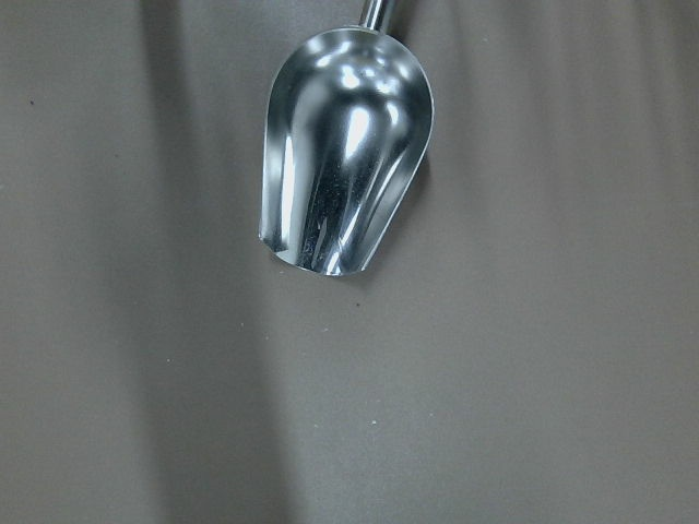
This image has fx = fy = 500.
Q1. Give me the depth of the metal scoop at <344, 154>. Give it in inches.
A1. 11.9 inches

Q2. Looking at this photo, what's the depth of point <428, 40> (inches)?
A2. 13.0 inches

Q3. How far into the scene is point <570, 214>, counting from the camera (inches)?
A3. 13.1 inches

Q4. What's the range from the camera to point <471, 437> (inches)?
A4. 13.3 inches

Q5. Please estimate how far point <570, 214> lies from the metal scoop at <344, 154>. Give it in inches.
A5. 6.1 inches

Q6. Depth of point <463, 31> from the viewer (inches)?
A6. 13.0 inches

